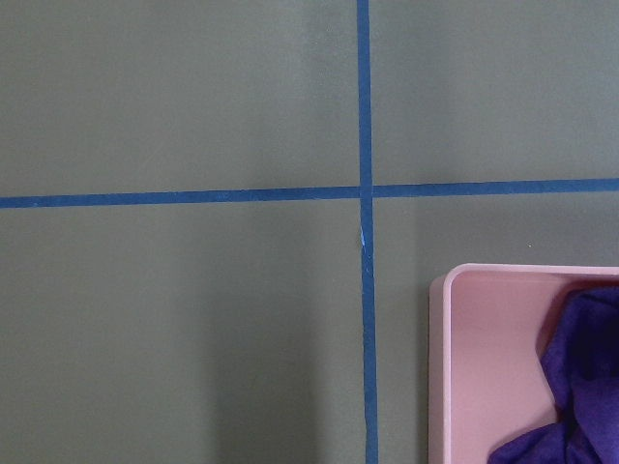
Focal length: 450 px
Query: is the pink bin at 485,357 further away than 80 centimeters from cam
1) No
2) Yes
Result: 1
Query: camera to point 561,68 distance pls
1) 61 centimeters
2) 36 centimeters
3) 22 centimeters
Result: 2
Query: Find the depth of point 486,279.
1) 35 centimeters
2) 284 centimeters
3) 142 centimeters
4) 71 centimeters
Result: 1
